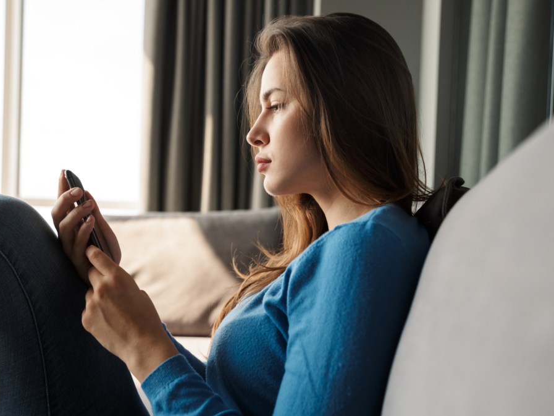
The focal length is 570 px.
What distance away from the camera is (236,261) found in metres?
2.15

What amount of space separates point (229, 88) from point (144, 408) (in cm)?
238

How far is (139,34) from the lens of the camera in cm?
359

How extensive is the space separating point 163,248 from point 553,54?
148 cm

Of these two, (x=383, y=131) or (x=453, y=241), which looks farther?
(x=383, y=131)

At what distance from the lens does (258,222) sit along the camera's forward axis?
2213 mm

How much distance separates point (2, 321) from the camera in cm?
91

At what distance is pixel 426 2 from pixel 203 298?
187cm

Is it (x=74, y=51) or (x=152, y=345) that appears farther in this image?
(x=74, y=51)

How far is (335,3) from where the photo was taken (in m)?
3.02

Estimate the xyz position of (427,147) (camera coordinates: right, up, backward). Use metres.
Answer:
(0.70, 0.28, -2.71)

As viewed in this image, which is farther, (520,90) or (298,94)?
(520,90)

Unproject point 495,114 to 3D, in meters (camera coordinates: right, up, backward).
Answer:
(0.80, 0.34, -2.16)

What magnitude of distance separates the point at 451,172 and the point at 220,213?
108 centimetres

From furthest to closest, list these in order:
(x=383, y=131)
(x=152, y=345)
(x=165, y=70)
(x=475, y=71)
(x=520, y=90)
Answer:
(x=165, y=70) → (x=475, y=71) → (x=520, y=90) → (x=383, y=131) → (x=152, y=345)

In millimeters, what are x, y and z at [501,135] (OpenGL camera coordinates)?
(797, 259, -2085)

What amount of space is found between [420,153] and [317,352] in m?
0.52

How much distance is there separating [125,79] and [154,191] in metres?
0.87

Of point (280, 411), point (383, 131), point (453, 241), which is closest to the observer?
point (453, 241)

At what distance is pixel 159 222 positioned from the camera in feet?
7.43

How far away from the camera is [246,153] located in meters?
3.23

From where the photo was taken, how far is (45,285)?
928 millimetres

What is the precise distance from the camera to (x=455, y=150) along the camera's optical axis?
2555 mm
